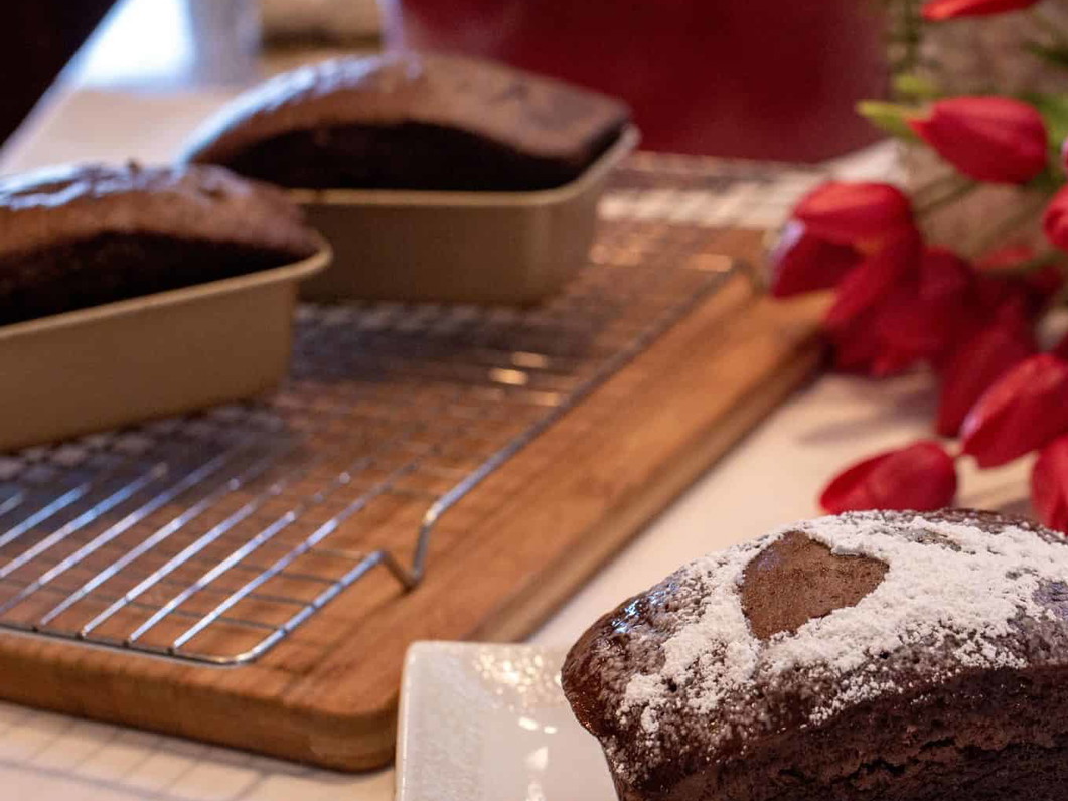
Q1. How far into the scene is the chocolate mini loaf seen at (411, 125), counting from the camera in inches? Leave out the unit.
A1. 28.4

Q2. distance camera the surface at (525, 177)
In inches, please. Leave out the unit.
A2. 29.0

Q3. What is the distance between the camera and the surface at (338, 200) in inches? Leave out the unit.
A3. 29.0

Q4. Judge whether the surface at (353, 131) lies more than 39 inches away from the camera. Reply YES or NO.
A4. NO

Q5. How far back from the lens is the surface at (395, 326) in inches? Leave out the unit.
A5. 32.1

Q6. distance the chocolate mini loaf seen at (411, 125) and the surface at (353, 131)
In inches, please. Leave out the unit.
A6. 0.8

